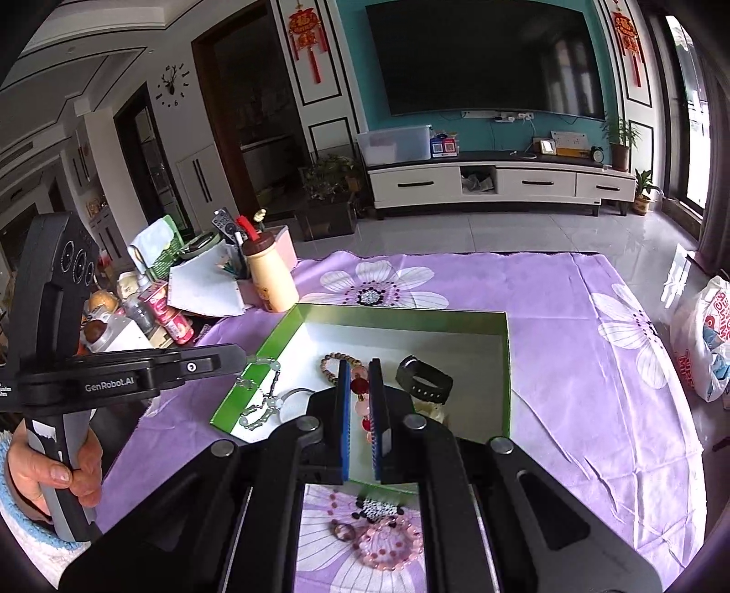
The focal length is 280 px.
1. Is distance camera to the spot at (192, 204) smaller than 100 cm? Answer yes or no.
No.
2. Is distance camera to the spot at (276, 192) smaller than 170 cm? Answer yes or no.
No.
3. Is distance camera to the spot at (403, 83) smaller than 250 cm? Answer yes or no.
Yes.
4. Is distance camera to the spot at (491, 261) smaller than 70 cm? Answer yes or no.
Yes.
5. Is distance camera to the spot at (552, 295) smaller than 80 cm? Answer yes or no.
Yes.
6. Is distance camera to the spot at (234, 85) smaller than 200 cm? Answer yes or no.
No.
